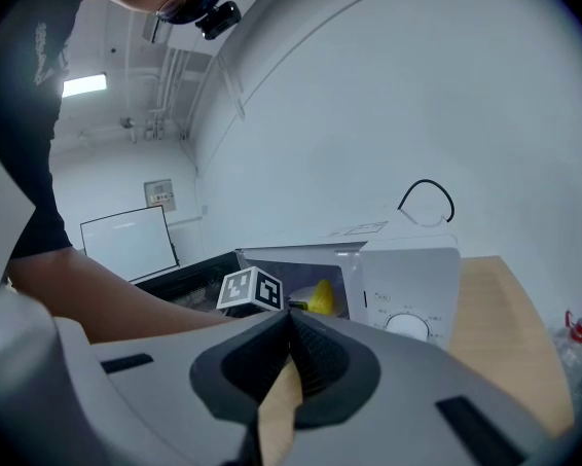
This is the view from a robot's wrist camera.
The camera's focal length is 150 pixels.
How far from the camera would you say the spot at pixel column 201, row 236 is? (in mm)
2199
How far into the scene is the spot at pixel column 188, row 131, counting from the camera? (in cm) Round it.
200
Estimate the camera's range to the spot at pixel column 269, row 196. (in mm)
1081
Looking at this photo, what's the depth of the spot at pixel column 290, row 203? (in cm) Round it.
96
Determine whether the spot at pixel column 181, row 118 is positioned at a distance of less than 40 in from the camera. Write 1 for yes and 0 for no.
0
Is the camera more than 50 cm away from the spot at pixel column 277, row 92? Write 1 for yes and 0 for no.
1
